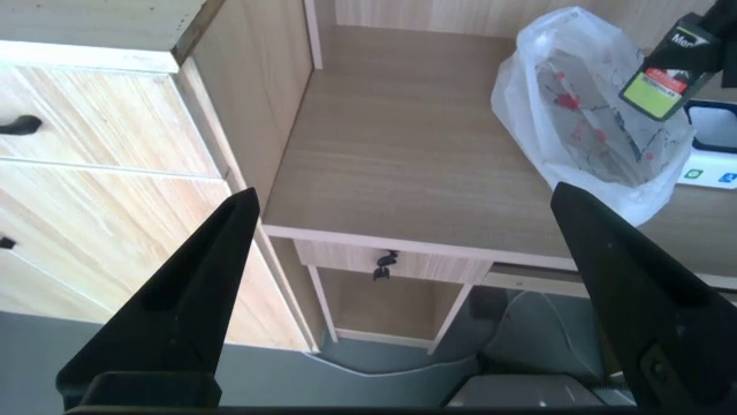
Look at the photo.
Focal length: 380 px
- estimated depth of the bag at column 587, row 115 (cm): 57.4
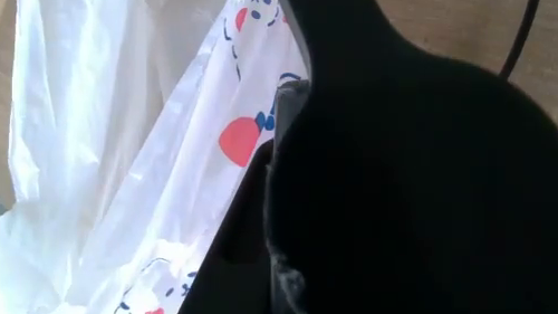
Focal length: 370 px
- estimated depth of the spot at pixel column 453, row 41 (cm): 17.7
